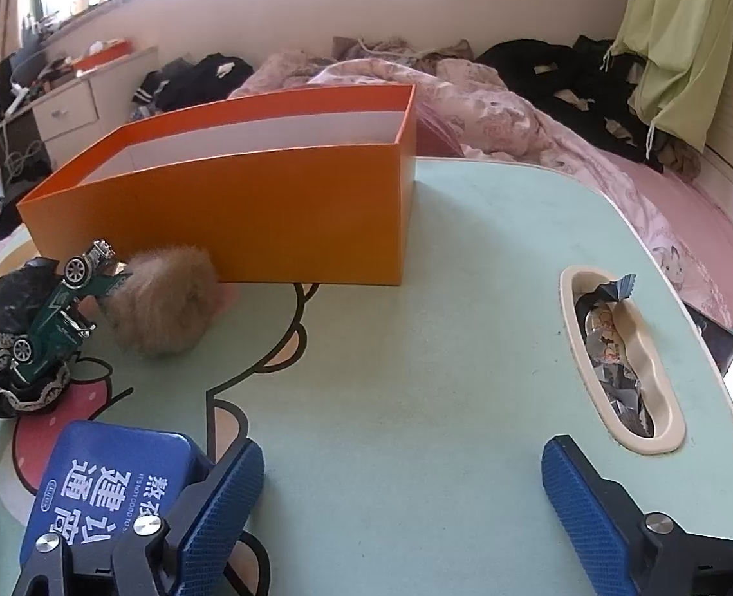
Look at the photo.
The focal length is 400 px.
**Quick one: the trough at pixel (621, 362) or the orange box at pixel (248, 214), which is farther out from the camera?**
The orange box.

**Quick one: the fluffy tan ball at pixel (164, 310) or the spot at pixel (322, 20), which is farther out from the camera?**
The spot at pixel (322, 20).

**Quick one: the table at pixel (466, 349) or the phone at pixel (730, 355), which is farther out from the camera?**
The phone.

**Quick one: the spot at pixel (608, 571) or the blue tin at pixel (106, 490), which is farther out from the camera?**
The blue tin at pixel (106, 490).

